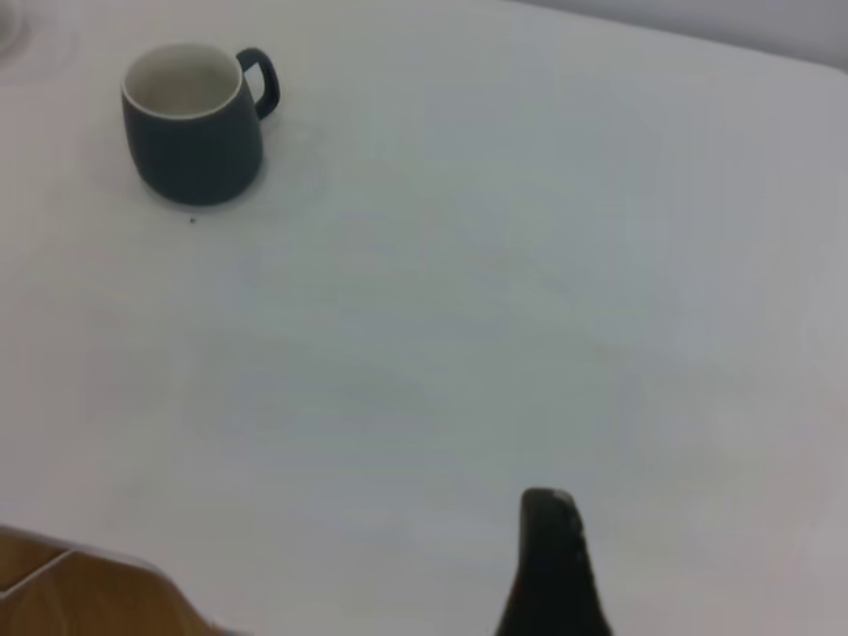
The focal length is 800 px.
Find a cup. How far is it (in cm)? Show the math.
Pixel: (192, 115)
Opposite edges: (200, 44), (200, 204)
Apparent size = 204 - 44 = 160 px
Actual size ≈ 11.1 cm
Depth = focal length · actual size / apparent size = 800 · 11.1 / 160 = 55.5 cm
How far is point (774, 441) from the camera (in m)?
0.52
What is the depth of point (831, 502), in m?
0.50
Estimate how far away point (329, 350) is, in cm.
53.9
